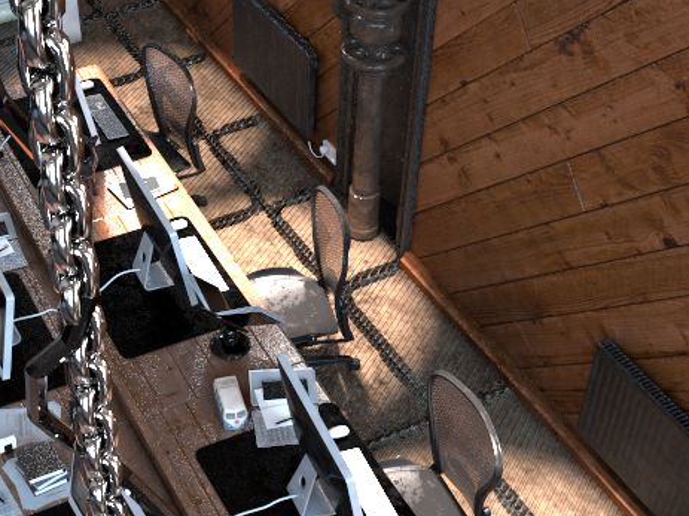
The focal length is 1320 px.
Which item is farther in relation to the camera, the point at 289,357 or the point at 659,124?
the point at 289,357

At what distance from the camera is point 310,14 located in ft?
25.8

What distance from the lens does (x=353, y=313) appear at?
742cm

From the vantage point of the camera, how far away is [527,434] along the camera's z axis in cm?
677

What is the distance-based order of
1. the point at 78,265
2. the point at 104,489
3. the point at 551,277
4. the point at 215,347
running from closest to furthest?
the point at 78,265, the point at 104,489, the point at 215,347, the point at 551,277

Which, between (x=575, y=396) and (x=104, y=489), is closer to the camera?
(x=104, y=489)

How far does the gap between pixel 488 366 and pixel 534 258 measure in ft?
2.74

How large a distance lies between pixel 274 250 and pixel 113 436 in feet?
23.3

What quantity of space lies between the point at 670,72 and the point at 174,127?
3198 millimetres

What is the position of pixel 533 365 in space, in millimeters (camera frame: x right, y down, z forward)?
(958, 552, 6861)

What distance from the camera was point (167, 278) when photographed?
6.43m

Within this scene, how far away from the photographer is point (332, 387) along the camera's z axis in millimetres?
6966

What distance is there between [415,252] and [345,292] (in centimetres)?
46

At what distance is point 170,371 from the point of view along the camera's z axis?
5981 mm

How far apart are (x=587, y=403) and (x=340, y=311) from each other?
125 cm

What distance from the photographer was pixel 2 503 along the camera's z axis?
211 inches

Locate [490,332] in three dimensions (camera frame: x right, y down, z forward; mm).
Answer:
(770, 401, 7146)

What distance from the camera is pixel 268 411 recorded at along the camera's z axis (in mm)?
5803

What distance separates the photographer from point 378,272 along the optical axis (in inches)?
302

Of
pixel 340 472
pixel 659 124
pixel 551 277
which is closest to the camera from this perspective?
pixel 340 472

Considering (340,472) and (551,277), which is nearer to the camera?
(340,472)

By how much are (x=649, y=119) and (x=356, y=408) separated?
2204mm

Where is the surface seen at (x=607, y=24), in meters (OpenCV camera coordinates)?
(1.05, -0.93, 5.56)
